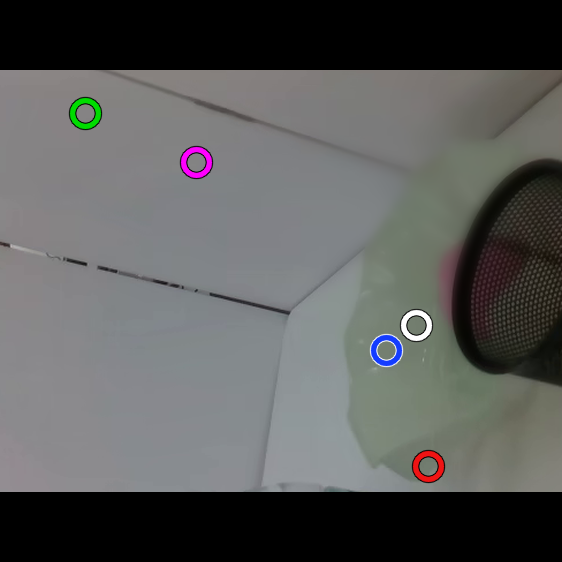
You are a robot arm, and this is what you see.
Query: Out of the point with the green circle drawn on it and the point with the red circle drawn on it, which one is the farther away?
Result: point with the green circle drawn on it
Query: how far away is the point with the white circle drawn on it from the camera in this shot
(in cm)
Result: 51
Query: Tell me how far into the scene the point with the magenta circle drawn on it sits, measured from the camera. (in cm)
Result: 61
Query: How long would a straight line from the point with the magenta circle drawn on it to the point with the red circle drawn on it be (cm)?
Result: 34
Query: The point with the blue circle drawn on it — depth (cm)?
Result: 51
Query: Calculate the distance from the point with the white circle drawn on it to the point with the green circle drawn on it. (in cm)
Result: 30
